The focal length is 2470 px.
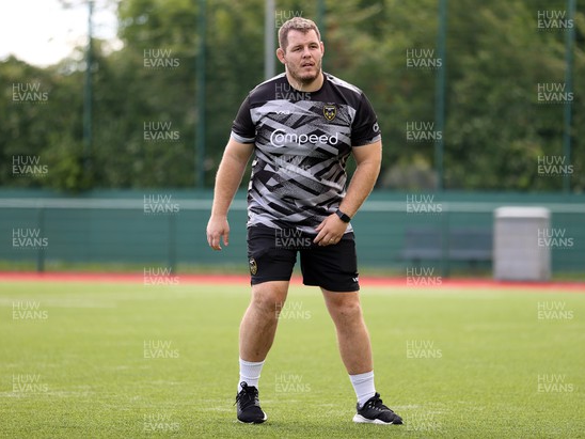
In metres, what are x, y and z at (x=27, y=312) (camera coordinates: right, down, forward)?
(-3.07, 1.08, 28.67)

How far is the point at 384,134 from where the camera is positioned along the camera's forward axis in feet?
172

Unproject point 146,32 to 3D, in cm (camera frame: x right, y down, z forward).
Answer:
(-330, -423, 5595)

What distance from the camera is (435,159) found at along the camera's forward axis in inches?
2084

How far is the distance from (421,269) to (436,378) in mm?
29030

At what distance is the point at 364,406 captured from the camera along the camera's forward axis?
1351cm

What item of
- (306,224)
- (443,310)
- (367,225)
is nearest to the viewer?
(306,224)

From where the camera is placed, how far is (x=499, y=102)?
169 feet

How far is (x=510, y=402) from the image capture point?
15.4 metres

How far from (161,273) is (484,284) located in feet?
22.4

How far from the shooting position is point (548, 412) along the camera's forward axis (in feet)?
47.5

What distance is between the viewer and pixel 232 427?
13.1 meters

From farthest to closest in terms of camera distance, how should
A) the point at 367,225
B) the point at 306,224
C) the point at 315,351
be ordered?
the point at 367,225 → the point at 315,351 → the point at 306,224

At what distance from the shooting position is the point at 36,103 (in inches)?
2213

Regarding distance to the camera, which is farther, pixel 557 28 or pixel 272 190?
pixel 557 28

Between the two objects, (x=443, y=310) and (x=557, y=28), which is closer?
(x=443, y=310)

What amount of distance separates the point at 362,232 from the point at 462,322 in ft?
68.9

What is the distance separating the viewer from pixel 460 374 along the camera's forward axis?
18324 millimetres

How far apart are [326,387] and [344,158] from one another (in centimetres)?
361

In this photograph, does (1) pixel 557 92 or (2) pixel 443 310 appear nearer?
(2) pixel 443 310

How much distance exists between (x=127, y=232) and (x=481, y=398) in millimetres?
34615

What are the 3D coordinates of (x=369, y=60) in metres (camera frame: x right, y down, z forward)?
(1.67, -3.42, 53.21)

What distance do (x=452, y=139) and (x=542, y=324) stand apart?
25272mm
